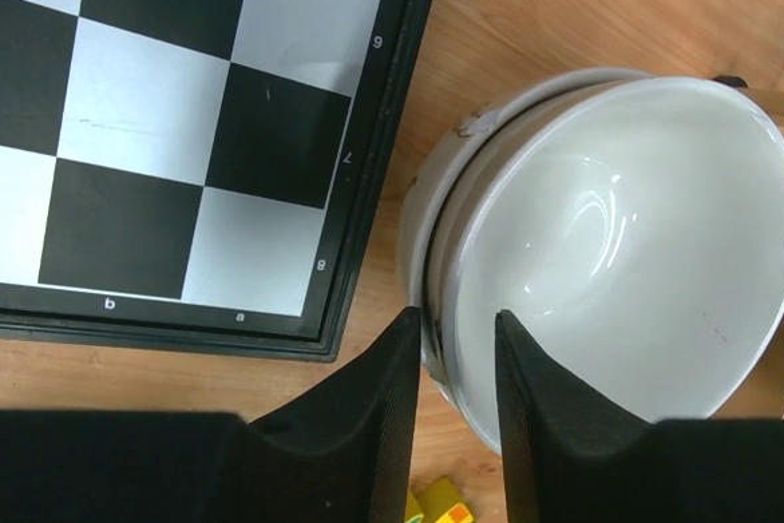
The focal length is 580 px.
Looking at the image, is the chessboard at (83,121) situated on the gripper's left or right?
Hmm, left.
Looking at the image, is the white bowl at (630,228) situated on the gripper's left or right?
Hmm, right.
Looking at this photo, what's the depth of the chessboard at (83,121) in centimetres? Round it.
Approximately 15 centimeters.
What forward distance along the approach axis separates the fingertips from the white bowl at (630,228) in centimetres? Round it.
The white bowl at (630,228): 5 centimeters.
